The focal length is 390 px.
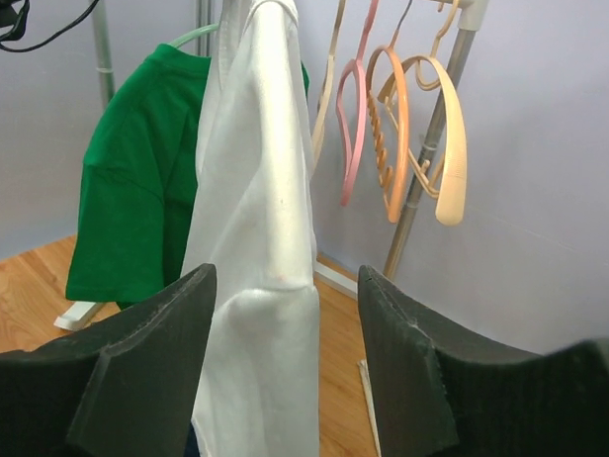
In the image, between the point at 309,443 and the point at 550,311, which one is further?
the point at 550,311

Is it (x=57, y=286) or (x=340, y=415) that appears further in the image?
(x=57, y=286)

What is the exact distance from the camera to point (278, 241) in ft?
0.418

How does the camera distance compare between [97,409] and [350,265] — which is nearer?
[97,409]

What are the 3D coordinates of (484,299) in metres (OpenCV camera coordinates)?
(0.341, 0.133, 0.725)

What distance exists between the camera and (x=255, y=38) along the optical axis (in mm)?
156

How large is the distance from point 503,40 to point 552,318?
0.465 metres

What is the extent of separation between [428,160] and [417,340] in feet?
1.667

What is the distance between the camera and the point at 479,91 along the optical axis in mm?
612

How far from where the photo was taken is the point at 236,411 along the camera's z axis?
167 mm

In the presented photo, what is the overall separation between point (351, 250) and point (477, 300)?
0.276 meters

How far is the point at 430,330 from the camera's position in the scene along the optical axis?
85mm

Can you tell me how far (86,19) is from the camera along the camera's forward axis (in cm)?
70.0

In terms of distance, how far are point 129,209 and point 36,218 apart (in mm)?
496

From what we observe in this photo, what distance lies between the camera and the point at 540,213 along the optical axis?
61.8 cm

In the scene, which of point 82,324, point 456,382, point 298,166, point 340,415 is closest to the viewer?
point 456,382

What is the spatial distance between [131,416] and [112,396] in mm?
11

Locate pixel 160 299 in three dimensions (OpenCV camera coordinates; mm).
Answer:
(-40, 19, 106)

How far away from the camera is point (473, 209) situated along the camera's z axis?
68.2 centimetres

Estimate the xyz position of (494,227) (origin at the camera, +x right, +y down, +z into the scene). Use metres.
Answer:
(0.332, -0.003, 0.670)

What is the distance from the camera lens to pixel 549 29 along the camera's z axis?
1.752 feet

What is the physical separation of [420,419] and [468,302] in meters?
0.748

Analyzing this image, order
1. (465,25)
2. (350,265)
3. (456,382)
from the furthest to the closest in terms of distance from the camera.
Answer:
(350,265) → (465,25) → (456,382)
